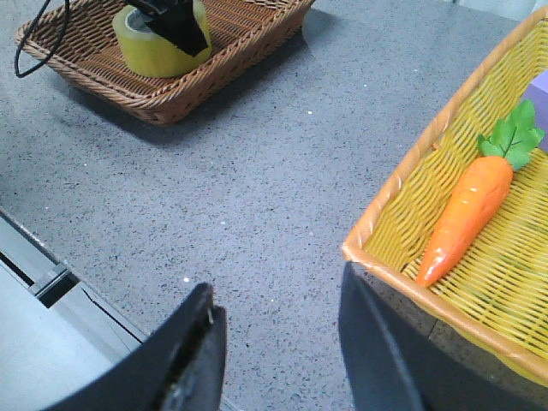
Prompt: Does the yellow basket @ [491, 299] appear on the right-hand side relative to the gripper? (yes/no)
Response: yes

Prompt: Does the toy carrot appear on the right-hand side relative to the gripper? (yes/no)
Response: yes

Prompt: Does the purple cube appear on the right-hand side relative to the gripper? (yes/no)
Response: yes

Prompt: By how much should the gripper move forward to bring its tips level with the purple cube? (in cm) Just the number.
Response: 29.2

Prompt: With 10 cm more along my pointing direction, would I still be short of the yellow basket @ [491, 299]? (yes/no)
Response: yes

